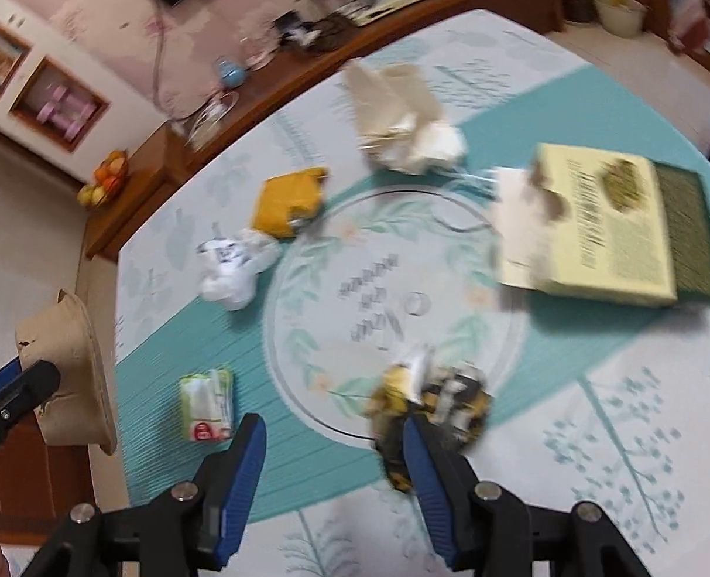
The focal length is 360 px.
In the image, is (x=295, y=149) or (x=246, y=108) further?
(x=246, y=108)

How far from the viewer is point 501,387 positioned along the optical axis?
19.9 cm

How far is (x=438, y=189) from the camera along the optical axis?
27.5 centimetres

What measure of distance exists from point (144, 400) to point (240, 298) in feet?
0.607

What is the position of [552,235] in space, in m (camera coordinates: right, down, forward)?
(0.106, -0.031, 0.171)

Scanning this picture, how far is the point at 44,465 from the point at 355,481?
2.137 meters

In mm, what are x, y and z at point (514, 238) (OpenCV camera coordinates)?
(96, -32, 200)

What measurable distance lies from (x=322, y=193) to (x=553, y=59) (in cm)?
29.7

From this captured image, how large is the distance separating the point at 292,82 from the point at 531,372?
3.958 feet

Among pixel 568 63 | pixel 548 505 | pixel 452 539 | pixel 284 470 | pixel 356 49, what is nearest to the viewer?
pixel 452 539

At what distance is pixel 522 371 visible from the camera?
197 millimetres

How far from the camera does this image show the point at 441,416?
0.558ft

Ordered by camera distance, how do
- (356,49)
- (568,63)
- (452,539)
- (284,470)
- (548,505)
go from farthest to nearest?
(356,49) → (568,63) → (284,470) → (548,505) → (452,539)

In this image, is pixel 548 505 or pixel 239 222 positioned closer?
pixel 548 505

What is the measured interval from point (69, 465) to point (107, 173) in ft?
5.325

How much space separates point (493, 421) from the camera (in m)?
0.192

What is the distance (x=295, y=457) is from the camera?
0.235 m

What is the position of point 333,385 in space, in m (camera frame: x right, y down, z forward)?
(-0.015, 0.068, 0.246)

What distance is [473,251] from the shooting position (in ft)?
0.794

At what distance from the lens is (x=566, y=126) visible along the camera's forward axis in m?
0.249

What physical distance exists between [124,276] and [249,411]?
1.109ft

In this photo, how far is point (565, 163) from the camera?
178 mm

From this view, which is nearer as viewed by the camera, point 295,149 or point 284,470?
point 284,470
